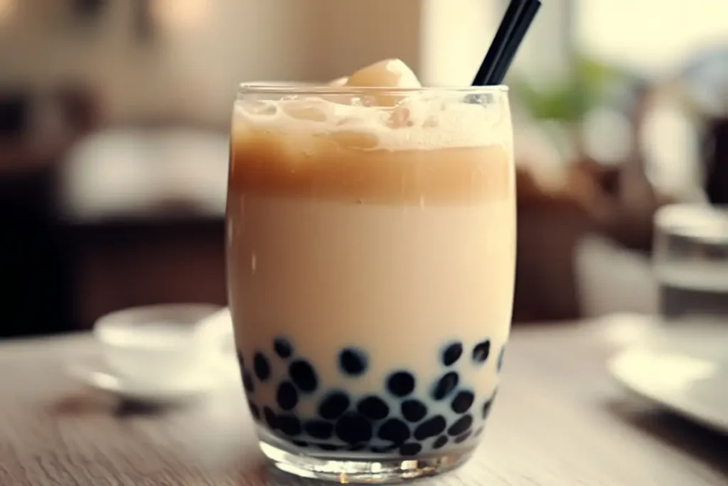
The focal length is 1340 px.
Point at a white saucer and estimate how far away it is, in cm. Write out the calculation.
Pixel: (142, 390)
Opposite edges: (69, 373), (216, 387)
Apparent size = sqrt((216 - 69)^2 + (387 - 373)^2) = 148 px
True size ≈ 9.5 cm
Depth = focal length * true size / apparent size = 1340 * 9.5 / 148 = 86.0 cm
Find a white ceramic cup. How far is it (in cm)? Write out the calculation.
Pixel: (161, 341)
Opposite edges: (100, 344), (230, 333)
Apparent size = sqrt((230 - 100)^2 + (344 - 333)^2) = 130 px
True size ≈ 8.7 cm
Depth = focal length * true size / apparent size = 1340 * 8.7 / 130 = 89.7 cm
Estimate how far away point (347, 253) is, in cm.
71.7
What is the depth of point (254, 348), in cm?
75.3
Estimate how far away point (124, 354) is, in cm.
88.2
